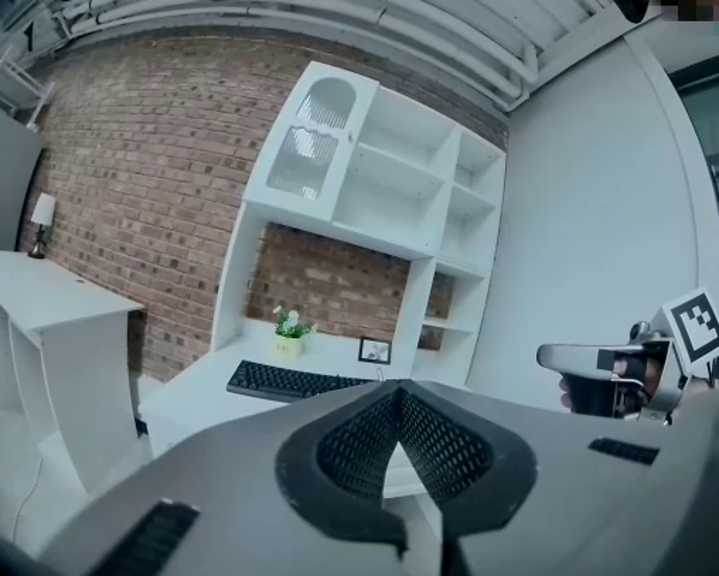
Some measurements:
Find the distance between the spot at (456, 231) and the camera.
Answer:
1028mm
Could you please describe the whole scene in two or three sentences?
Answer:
The view shows a room with a brick wall and a white desk topped by a tall shelving unit. On the desk are a black keyboard, a potted plant with flowers and a small framed picture, while a lamp stands on another white piece of furniture to the left. Part of a gripper fills the foreground, and another handheld device with a black-and-white marker is visible on the right.
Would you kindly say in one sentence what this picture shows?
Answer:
It shows a wide-angle view from a gripper facing a white desk with shelves against a brick wall.
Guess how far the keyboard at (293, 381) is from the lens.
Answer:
571mm
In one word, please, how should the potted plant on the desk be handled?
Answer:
Gently
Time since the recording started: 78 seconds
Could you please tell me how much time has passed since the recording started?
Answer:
78 seconds
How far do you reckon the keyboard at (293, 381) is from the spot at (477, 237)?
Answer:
959mm
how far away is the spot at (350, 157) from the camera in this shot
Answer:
662mm
